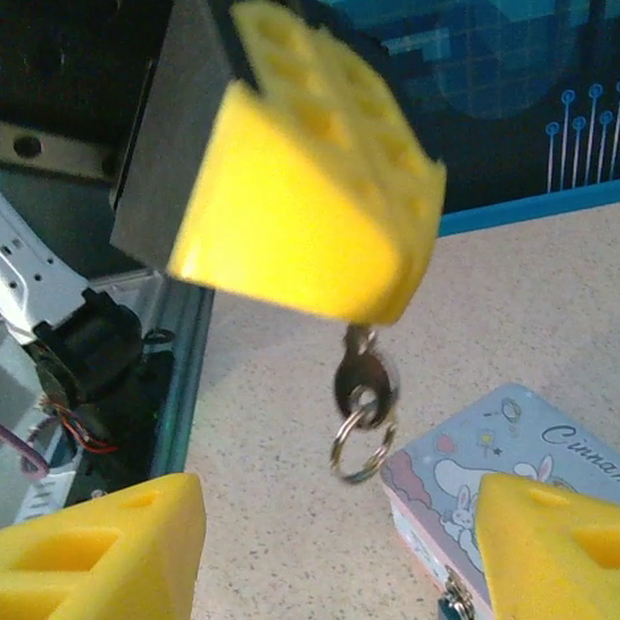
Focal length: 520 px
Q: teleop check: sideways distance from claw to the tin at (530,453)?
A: 0.127 metres right.
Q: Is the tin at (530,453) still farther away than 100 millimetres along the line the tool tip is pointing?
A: Yes.
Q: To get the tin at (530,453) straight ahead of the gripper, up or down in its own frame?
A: Down.
